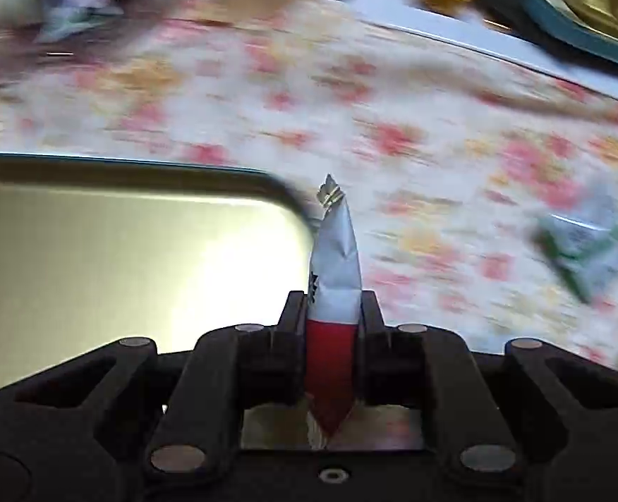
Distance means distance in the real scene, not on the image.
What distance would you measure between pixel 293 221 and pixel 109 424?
0.685ft

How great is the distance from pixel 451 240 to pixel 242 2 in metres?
0.19

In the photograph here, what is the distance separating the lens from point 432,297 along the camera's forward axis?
27.2 cm

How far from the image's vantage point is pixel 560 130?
291mm

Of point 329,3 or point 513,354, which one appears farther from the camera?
point 329,3

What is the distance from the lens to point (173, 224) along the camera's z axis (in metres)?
0.28

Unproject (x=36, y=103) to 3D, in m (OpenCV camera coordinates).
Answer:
(-0.170, -0.085, 0.285)

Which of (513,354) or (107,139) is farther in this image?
(107,139)

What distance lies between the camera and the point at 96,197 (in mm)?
281

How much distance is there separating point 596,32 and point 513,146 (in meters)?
0.09

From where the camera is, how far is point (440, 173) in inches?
11.26

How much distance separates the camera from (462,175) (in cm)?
28.6

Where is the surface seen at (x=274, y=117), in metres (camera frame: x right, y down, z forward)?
(-0.020, -0.076, 0.292)

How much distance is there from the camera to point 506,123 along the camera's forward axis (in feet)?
0.96

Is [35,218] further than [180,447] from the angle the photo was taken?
Yes

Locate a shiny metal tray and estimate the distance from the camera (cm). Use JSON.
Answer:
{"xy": [49, 265], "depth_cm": 27.3}

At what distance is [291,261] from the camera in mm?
274

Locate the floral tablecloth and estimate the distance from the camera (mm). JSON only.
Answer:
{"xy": [435, 145], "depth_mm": 289}

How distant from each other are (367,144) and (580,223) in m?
0.13
